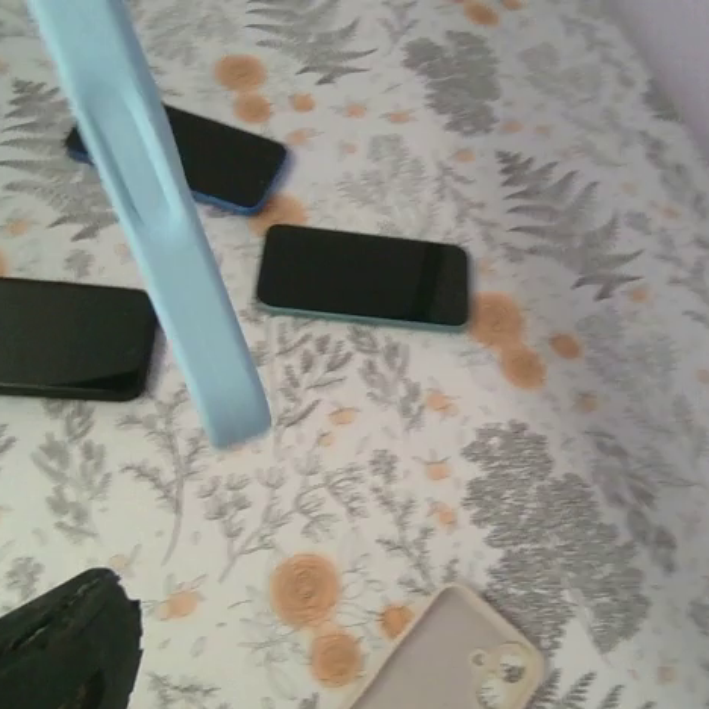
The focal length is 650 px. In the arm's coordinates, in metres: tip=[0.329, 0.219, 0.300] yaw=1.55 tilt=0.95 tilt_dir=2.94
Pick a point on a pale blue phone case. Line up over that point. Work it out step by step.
Pale blue phone case: pixel (103, 56)
Where the gripper would land: (320, 678)
Gap right in the picture ~ -0.058 m
Gap up in the picture ~ 0.073 m
Picture right, in the arm's axes = (cos(yaw), sin(yaw)) = (cos(1.55), sin(1.55)) = (0.021, 1.000)
Picture up, in the arm's axes = (-sin(yaw), cos(yaw)) = (-1.000, 0.021)
Move = gap right * picture right + gap up * picture up = -0.058 * (0.021, 1.000) + 0.073 * (-1.000, 0.021) = (-0.074, -0.056) m
Goal = tip + move = (0.329, 0.219) + (-0.074, -0.056) = (0.255, 0.163) m
Distance to move = sqrt((-0.074)**2 + (-0.056)**2) = 0.093 m
Already lined up (within 0.02 m)? 0.093 >= 0.02, so no
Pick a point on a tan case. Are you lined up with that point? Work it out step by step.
Tan case: pixel (456, 677)
Where the gripper would land: (320, 678)
Gap right in the picture ~ 0.075 m
Gap up in the picture ~ 0.002 m
Picture right, in the arm's axes = (cos(yaw), sin(yaw)) = (cos(1.55), sin(1.55)) = (0.021, 1.000)
Picture up, in the arm's axes = (-sin(yaw), cos(yaw)) = (-1.000, 0.021)
Move = gap right * picture right + gap up * picture up = 0.075 * (0.021, 1.000) + 0.002 * (-1.000, 0.021) = (0.000, 0.075) m
Goal = tip + move = (0.329, 0.219) + (0.000, 0.075) = (0.329, 0.294) m
Distance to move = sqrt(0.000**2 + 0.075**2) = 0.075 m
Lined up (within 0.02 m)? 0.075 >= 0.02, so no
